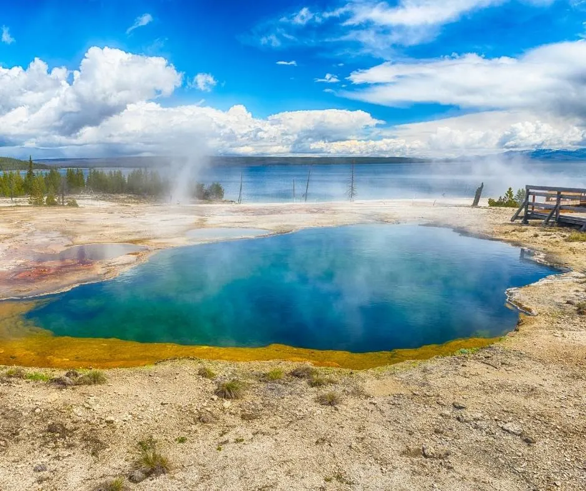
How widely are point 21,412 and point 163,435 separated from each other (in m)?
2.75

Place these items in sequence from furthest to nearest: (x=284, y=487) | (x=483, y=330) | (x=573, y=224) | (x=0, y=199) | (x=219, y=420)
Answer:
(x=0, y=199) > (x=573, y=224) > (x=483, y=330) > (x=219, y=420) > (x=284, y=487)

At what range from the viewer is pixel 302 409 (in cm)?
809

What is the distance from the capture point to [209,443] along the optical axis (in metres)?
7.04

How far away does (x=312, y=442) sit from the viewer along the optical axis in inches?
277

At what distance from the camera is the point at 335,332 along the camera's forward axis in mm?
13547

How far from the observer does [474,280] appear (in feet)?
62.6

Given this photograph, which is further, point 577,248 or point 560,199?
point 560,199

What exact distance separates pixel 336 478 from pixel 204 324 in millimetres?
8876

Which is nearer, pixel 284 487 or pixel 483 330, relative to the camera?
pixel 284 487

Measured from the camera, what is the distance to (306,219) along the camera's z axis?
38.2 m

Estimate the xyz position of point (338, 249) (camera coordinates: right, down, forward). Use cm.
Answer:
(275, 24, 2614)

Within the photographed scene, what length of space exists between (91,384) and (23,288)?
10.8 meters

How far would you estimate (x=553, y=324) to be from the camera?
40.8 ft

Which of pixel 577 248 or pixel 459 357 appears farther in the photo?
pixel 577 248

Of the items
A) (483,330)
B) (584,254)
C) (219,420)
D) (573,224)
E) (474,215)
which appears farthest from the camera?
(474,215)

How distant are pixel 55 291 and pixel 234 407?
1229 centimetres

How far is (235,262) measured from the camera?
22797 mm

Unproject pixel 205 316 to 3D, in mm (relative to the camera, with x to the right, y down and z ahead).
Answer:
(-3024, 2443, 15062)

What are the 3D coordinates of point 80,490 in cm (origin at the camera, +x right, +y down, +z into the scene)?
(-289, 334, 593)

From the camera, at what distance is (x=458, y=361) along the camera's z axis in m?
10.3

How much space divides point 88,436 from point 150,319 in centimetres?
775

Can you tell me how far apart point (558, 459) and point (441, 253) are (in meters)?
18.6
